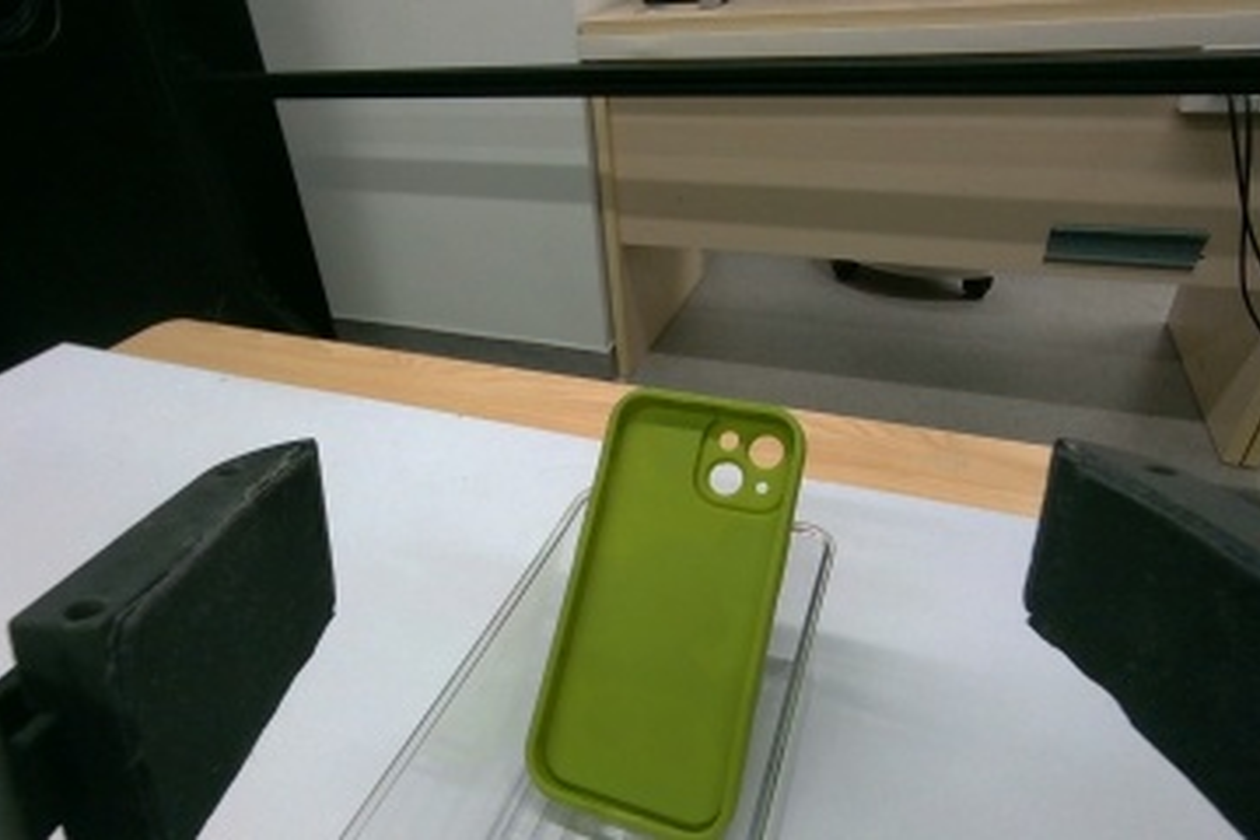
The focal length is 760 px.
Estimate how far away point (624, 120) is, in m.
1.405
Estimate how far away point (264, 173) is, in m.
1.497
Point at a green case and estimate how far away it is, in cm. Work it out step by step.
Location: (642, 726)
Edge pixels: (568, 593), (767, 632)
Span in the image = sqrt((767 - 568)^2 + (632 - 593)^2) = 203 px
Actual span: about 7.4 cm
Depth = focal length * actual span / span in the image = 760 * 7.4 / 203 = 27.7 cm
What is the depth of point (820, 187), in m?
1.335
